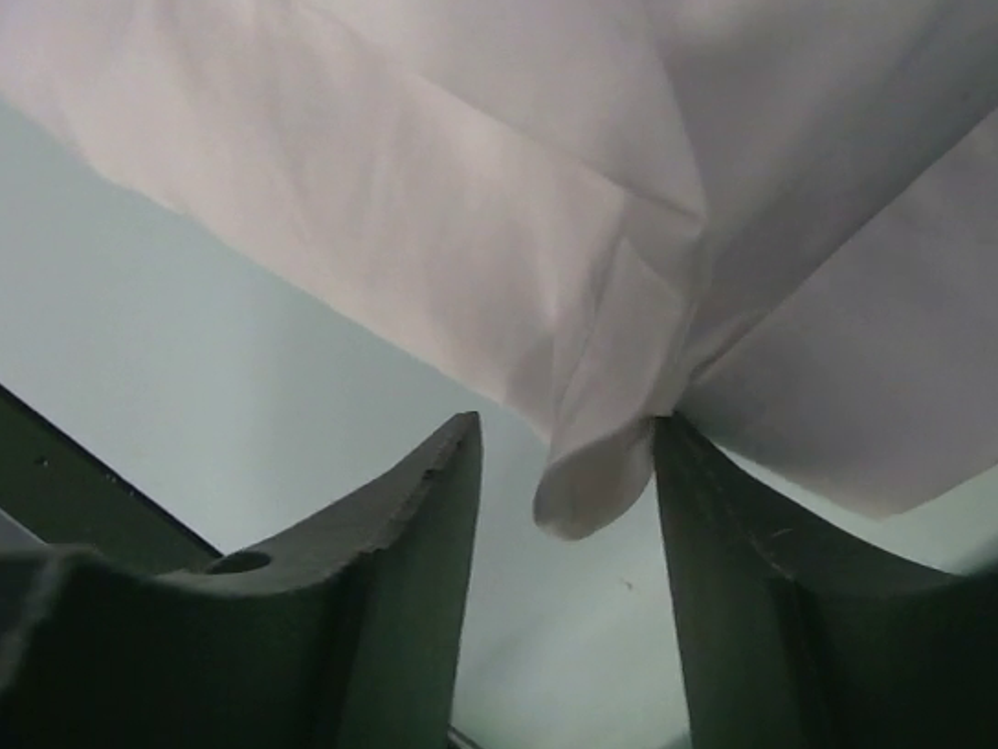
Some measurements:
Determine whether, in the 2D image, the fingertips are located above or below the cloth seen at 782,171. below
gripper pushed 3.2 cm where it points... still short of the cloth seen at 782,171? no
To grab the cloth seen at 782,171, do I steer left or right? right
